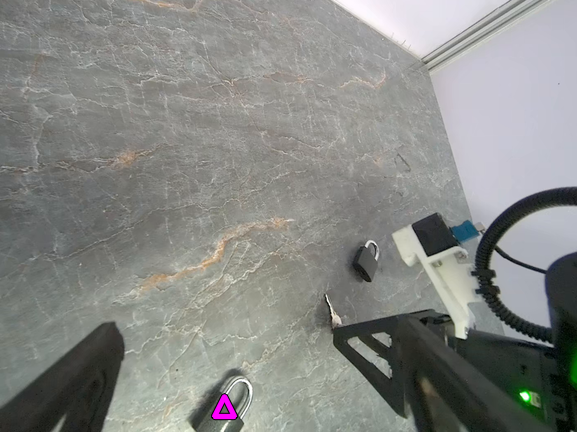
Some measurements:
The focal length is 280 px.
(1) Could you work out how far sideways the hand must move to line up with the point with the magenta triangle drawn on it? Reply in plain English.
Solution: For the point with the magenta triangle drawn on it: 21 mm left.
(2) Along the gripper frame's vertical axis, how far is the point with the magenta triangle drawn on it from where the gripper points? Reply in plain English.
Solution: Estimate: 156 mm down.
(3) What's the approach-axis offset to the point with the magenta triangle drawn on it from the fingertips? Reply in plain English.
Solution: 59 mm from the fingertips.
